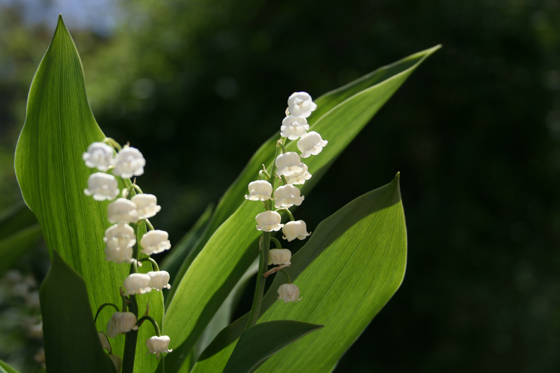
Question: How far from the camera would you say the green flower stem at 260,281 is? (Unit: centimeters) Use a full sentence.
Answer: The green flower stem at 260,281 appears at a camera distance of 13.9 cm.

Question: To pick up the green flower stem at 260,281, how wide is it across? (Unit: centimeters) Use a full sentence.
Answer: The physical width of the green flower stem at 260,281 comes out to 0.2 cm.

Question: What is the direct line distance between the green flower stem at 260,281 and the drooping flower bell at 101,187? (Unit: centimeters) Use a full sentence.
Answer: Going straight from the green flower stem at 260,281 to the drooping flower bell at 101,187 covers 4.8 cm.

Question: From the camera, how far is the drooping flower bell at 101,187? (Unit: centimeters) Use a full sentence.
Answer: The depth of the drooping flower bell at 101,187 is 11.9 cm.

